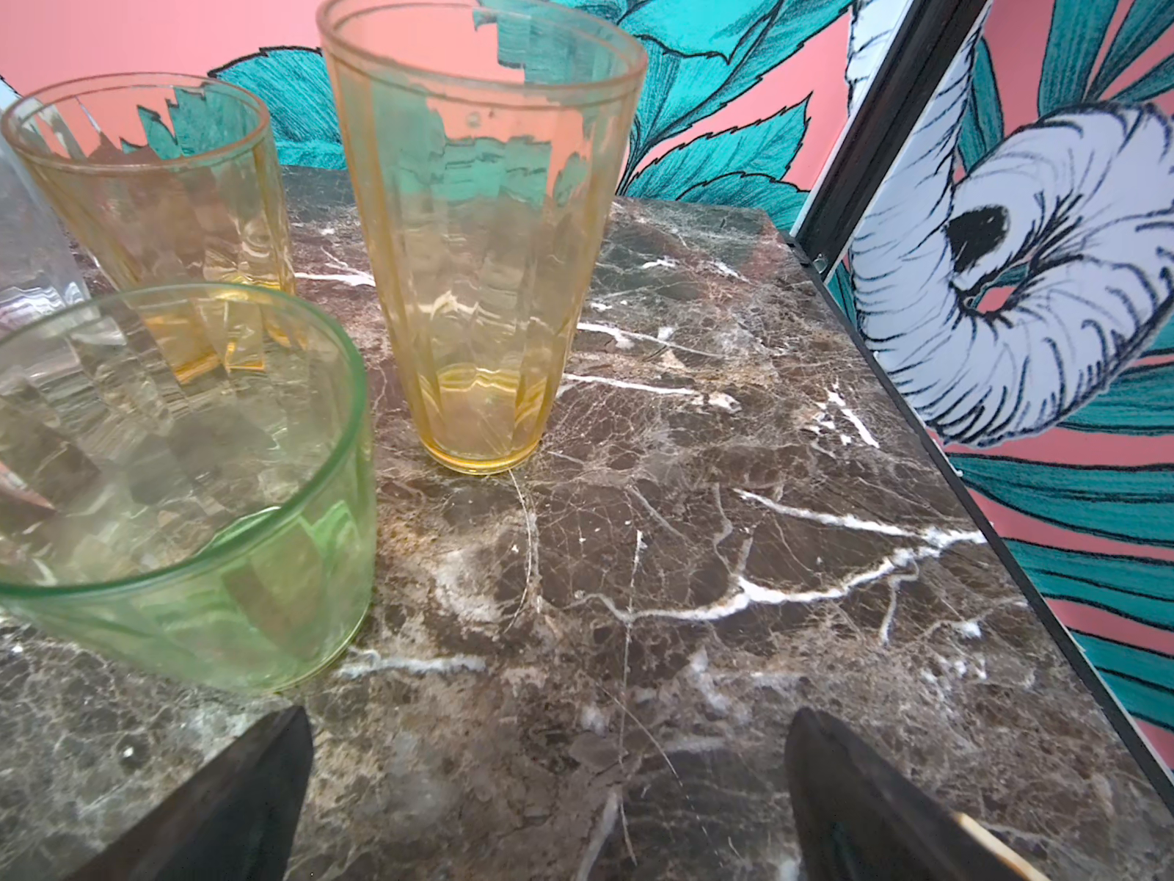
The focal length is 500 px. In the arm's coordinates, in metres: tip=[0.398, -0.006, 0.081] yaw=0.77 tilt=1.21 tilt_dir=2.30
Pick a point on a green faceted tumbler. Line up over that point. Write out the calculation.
Green faceted tumbler: pixel (200, 564)
Going straight down, the gripper lands at: (513, 808)
Offset right in the picture ≈ -0.060 m
Offset up in the picture ≈ 0.019 m
Picture right, in the arm's axes = (cos(yaw), sin(yaw)) = (cos(0.77), sin(0.77)) = (0.718, 0.696)
Picture up, in the arm's axes = (-sin(yaw), cos(yaw)) = (-0.696, 0.718)
Move = offset right × picture right + offset up × picture up = -0.060 × (0.718, 0.696) + 0.019 × (-0.696, 0.718) = (-0.056, -0.028) m
Target = tip + move = (0.398, -0.006) + (-0.056, -0.028) = (0.342, -0.034) m
Length of the move = √((-0.056)² + (-0.028)²) = 0.063 m
Lined up before the move (within 0.02 m)? 0.063 ≥ 0.02, so no
